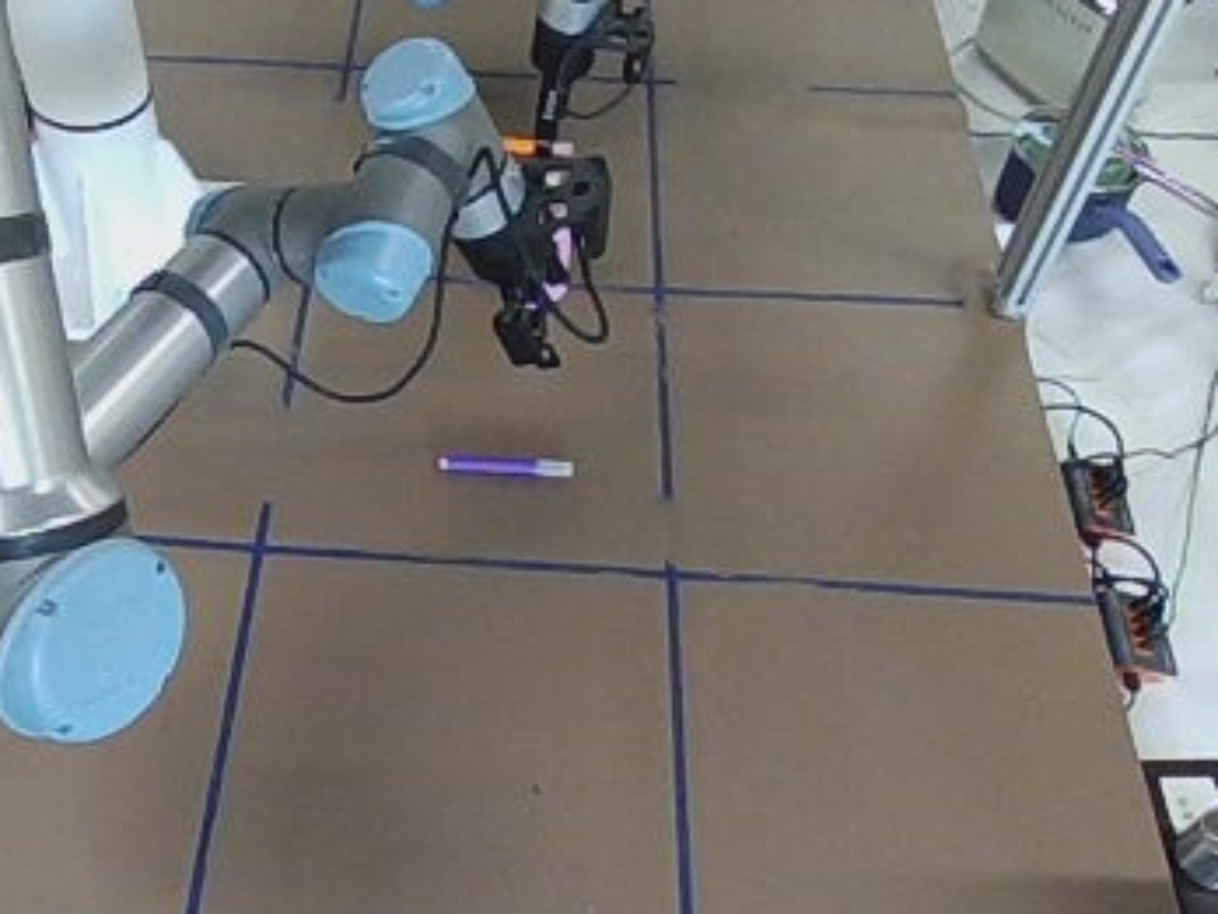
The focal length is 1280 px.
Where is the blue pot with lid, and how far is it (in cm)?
(1107, 211), 160.3 cm
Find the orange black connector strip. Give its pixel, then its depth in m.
(1135, 614), 1.289 m
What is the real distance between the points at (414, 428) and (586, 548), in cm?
22.8
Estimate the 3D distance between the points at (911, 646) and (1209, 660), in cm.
36.0
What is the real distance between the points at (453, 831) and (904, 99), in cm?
118.7
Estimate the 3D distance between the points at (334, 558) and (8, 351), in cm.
60.1
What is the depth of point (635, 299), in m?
1.454
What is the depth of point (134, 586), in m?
0.712
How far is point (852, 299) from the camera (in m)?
1.457
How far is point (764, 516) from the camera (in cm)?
128.1
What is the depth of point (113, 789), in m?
1.109
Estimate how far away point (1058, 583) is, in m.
1.227
